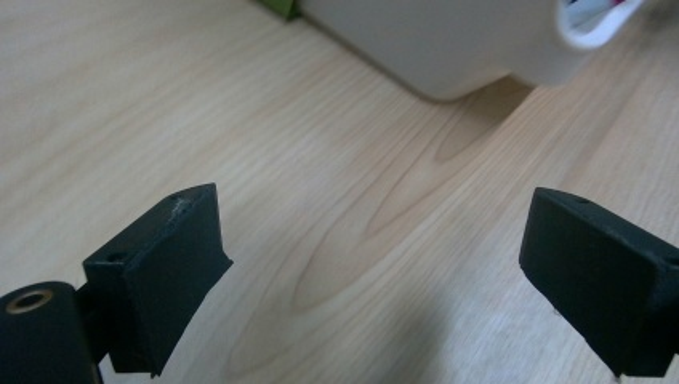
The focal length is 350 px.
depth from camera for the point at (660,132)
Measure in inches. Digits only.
6.9
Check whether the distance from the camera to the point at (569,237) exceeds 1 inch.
Yes.
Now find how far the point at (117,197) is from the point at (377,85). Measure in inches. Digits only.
5.1
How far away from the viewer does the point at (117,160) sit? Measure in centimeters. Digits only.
14.8
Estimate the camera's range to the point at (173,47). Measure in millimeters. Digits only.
187
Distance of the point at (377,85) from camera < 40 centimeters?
Yes.
